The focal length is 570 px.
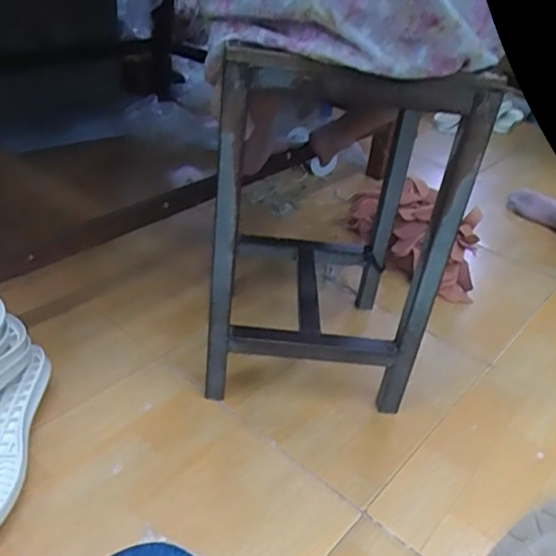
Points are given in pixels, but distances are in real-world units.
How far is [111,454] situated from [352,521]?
1.072 ft

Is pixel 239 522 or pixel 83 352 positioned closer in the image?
pixel 239 522

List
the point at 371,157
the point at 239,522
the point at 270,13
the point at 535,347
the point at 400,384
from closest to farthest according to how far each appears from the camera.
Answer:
1. the point at 270,13
2. the point at 239,522
3. the point at 400,384
4. the point at 535,347
5. the point at 371,157

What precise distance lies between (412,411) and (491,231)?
757 mm

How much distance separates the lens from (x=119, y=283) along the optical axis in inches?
42.58

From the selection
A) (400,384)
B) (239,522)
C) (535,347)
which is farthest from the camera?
(535,347)

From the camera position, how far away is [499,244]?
1415mm

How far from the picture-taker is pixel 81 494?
706 mm

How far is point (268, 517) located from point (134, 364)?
0.346 meters

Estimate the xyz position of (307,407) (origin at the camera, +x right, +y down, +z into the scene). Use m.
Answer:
(0.045, 0.197, 0.866)

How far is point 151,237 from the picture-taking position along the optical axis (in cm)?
112.8

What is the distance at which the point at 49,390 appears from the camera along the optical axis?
0.843 m

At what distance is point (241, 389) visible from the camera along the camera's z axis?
0.887 metres

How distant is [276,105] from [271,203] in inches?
15.39

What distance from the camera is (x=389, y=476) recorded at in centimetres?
78.2

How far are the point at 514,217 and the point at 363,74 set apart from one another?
1109mm

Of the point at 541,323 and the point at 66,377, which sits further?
the point at 541,323

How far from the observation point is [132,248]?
3.678ft

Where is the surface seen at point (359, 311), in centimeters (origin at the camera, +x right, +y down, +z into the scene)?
(15.7, 6.4, 109.7)

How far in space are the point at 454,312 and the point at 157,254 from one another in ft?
1.972

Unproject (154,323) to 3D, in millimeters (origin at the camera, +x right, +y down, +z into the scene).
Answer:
(-220, 80, 1015)

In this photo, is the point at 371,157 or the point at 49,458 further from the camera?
the point at 371,157

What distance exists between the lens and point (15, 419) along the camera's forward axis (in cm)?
75.4
